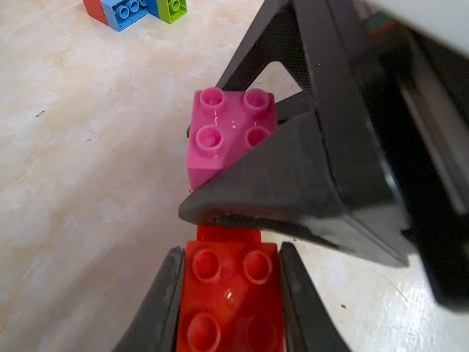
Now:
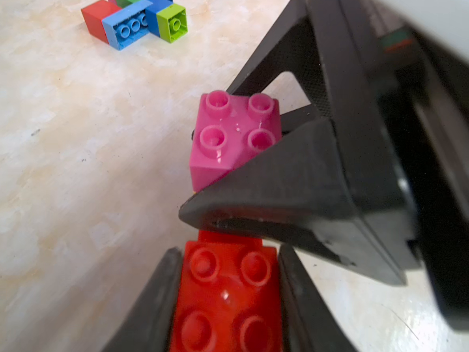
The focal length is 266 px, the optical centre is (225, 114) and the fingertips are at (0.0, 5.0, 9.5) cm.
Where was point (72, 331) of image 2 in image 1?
[87, 299]
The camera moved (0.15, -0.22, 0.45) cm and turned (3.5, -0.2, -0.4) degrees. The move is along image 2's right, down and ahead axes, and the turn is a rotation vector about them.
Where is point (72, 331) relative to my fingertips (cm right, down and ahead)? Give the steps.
Same point in image 1: (87, 299)
Lens distortion: small, but non-square pixels can throw off triangulation
Depth ≈ 14.9 cm
Right of the camera ≈ -8.6 cm
Down from the camera ≈ 11.4 cm
From the fingertips = (right, down, depth) − fingertips = (-8.6, 11.4, 14.9) − (0.0, 5.0, 9.5) = (-8.6, 6.4, 5.4) cm
Would closing now pinch that exact spot? no
